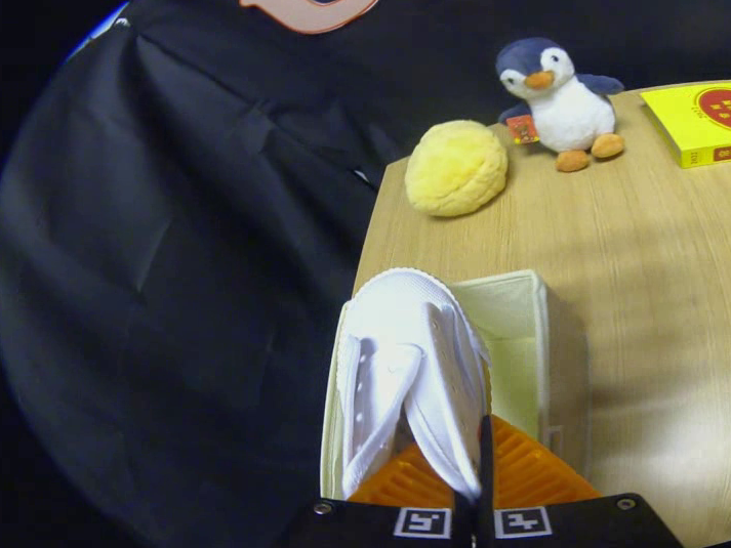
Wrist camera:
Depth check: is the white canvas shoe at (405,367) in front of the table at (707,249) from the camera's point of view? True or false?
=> True.
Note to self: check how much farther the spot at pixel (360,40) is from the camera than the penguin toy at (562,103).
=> 24.3 centimeters.
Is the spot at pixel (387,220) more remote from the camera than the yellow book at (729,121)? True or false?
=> True.
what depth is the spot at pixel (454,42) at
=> 51.5 centimeters.
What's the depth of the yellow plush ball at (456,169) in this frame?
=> 42.3 centimeters.
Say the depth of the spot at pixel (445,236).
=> 52.2 centimeters.
